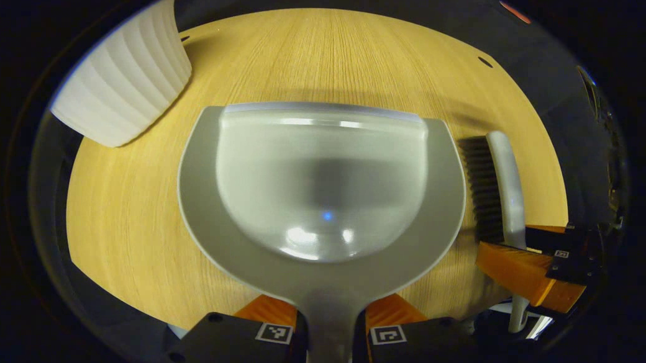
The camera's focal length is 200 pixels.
Please report the distance between the lens and the dustpan at [322, 185]. Measure in cm. No need to be exact. Number only. 14
How much distance separates the camera from the point at [412, 175]? Measure in cm. No need to be exact. Number only. 15
From this vantage point, how far off is the point at [377, 314]? Measure in cm. No need to be exact. Number only. 8
